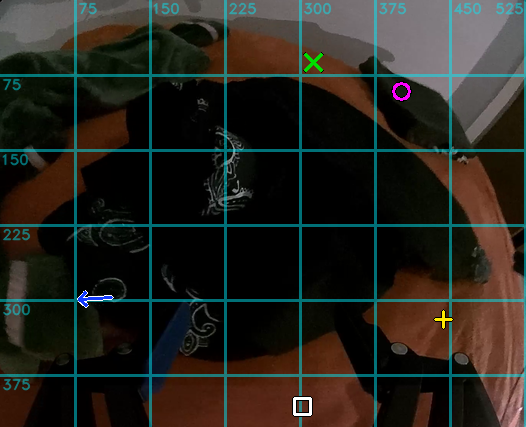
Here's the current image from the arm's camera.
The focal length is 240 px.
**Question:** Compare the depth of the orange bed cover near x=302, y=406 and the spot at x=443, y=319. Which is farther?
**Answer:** spot at x=443, y=319

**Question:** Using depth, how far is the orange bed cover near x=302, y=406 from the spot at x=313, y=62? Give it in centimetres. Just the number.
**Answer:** 66.4

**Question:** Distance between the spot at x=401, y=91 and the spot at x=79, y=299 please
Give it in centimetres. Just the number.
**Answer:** 72.7

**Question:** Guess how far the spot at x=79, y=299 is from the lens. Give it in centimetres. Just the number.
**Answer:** 14.8

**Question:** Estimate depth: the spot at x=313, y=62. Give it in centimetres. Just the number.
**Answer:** 50.6

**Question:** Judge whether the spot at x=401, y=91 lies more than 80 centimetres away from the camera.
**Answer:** nope

